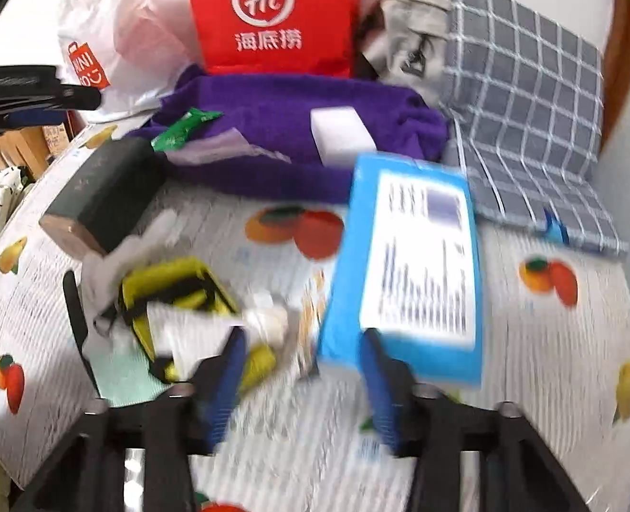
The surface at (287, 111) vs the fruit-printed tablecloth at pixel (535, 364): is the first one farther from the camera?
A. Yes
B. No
A.
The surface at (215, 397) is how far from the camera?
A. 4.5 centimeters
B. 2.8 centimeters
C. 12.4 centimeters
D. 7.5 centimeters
D.
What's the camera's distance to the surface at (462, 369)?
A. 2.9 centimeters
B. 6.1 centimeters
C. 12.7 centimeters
C.
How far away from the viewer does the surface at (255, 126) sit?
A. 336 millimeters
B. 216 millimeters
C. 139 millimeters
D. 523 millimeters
A.
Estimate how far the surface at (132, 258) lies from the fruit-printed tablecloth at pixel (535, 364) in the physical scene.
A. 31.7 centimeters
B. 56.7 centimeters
A.
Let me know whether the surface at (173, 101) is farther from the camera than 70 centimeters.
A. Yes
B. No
B.
